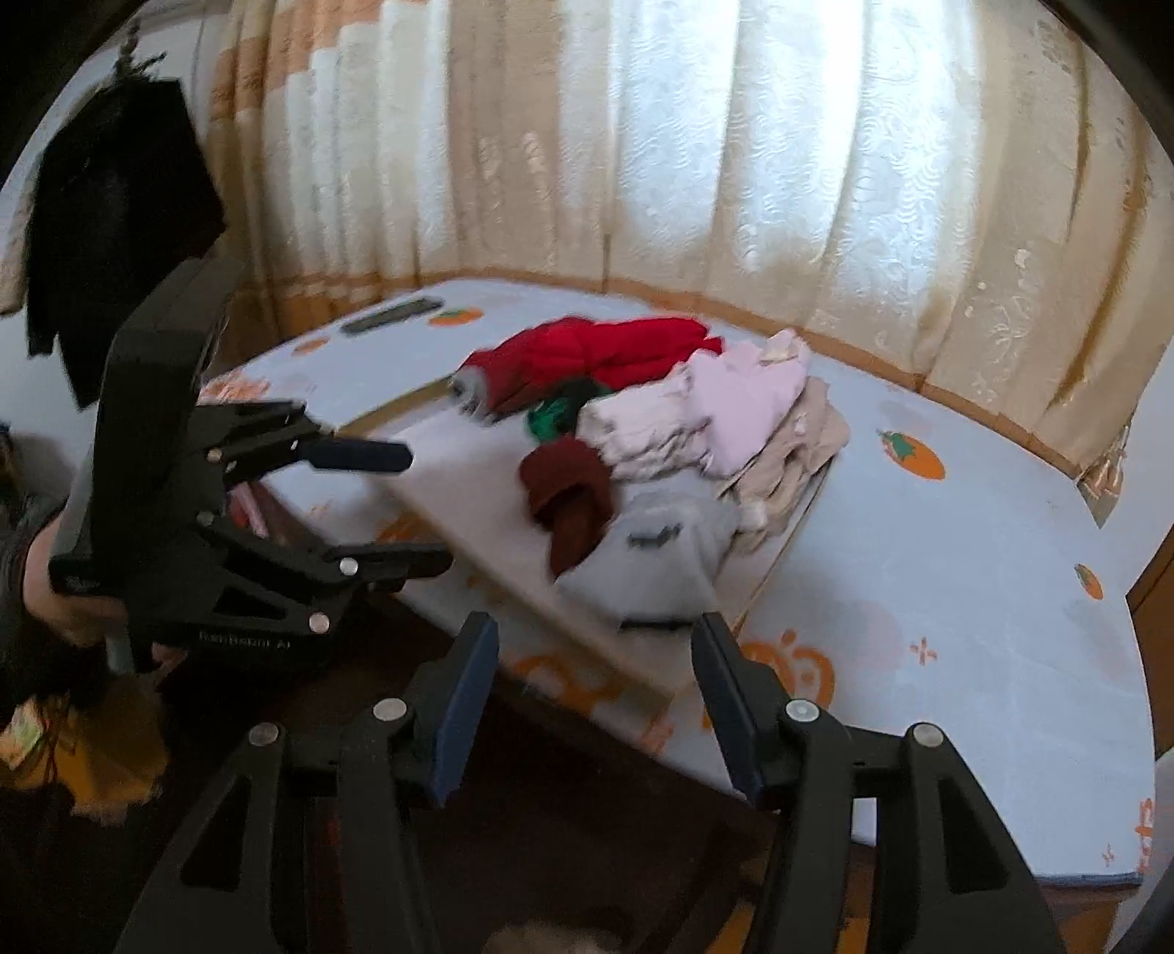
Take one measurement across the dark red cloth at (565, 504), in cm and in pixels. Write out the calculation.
True size: about 4.7 cm
Edges: (533, 516), (611, 489)
Size in the image = sqrt((611 - 533)^2 + (516 - 489)^2) = 83 px
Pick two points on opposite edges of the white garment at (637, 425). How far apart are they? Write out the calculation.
True size: about 6.2 cm
Edges: (624, 389), (657, 475)
Size in the image = sqrt((657 - 624)^2 + (475 - 389)^2) = 92 px
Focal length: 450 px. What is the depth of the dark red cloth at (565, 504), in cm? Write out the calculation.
Distance from the camera = focal length * true size / size in the image = 450 * 4.7 / 83 = 25.5 cm
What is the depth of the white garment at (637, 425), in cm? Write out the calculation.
Distance from the camera = focal length * true size / size in the image = 450 * 6.2 / 92 = 30.3 cm
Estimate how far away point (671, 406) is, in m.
0.285
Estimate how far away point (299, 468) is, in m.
0.302
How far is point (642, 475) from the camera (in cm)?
30.2
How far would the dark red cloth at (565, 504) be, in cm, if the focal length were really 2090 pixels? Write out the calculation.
Distance from the camera = focal length * true size / size in the image = 2090 * 4.7 / 83 = 118.3 cm
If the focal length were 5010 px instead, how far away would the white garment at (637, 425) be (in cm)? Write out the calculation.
Distance from the camera = focal length * true size / size in the image = 5010 * 6.2 / 92 = 337.6 cm
